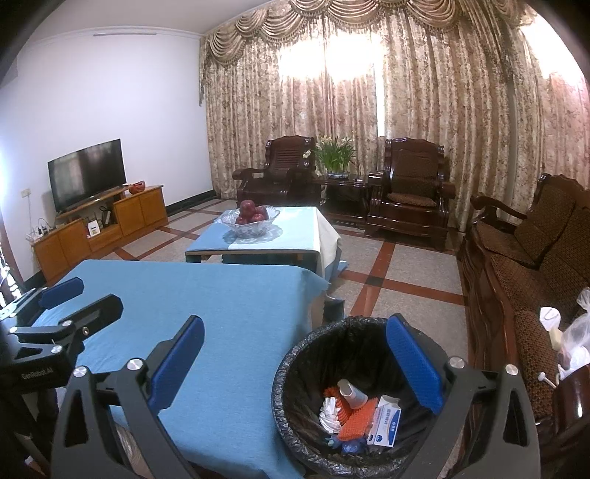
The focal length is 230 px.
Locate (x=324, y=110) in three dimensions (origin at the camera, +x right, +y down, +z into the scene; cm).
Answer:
(37.5, -179.2, 245.5)

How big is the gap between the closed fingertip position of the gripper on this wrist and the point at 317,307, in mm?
745

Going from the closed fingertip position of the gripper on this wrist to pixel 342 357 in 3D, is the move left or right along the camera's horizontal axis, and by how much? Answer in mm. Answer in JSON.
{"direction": "right", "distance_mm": 106}

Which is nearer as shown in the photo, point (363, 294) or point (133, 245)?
point (363, 294)

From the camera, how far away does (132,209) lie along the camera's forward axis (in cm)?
239.3

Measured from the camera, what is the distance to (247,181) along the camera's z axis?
2740 millimetres

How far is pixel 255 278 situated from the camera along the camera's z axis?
0.686m

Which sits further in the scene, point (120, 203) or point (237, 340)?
point (120, 203)

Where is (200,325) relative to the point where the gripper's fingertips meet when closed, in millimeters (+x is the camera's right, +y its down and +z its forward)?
(-50, 2, -22)

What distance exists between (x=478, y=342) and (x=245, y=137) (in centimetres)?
375.2

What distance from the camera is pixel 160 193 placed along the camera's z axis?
274.2cm

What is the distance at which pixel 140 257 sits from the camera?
2.001m

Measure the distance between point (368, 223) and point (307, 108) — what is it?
1768 millimetres

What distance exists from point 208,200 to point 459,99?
4.261 metres

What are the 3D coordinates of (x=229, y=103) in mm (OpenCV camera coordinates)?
(-1085, -2473, 3088)

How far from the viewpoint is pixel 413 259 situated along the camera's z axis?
166.2 centimetres

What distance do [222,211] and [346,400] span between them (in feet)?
10.271

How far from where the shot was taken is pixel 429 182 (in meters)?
2.019

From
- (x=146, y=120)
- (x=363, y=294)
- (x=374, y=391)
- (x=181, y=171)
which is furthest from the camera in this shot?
(x=181, y=171)

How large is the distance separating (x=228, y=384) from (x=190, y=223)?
288.5 centimetres

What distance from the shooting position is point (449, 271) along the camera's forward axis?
1471 millimetres

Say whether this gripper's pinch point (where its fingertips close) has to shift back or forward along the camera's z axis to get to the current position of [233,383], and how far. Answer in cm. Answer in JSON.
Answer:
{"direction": "forward", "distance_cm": 23.5}

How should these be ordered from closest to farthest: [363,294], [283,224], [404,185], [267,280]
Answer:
[267,280]
[283,224]
[363,294]
[404,185]

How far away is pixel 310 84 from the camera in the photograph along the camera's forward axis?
2369mm

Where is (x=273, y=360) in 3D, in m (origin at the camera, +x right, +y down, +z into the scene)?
(-0.044, 0.216, 0.415)

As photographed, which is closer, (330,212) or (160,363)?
(160,363)

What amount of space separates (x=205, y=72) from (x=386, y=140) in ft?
11.422
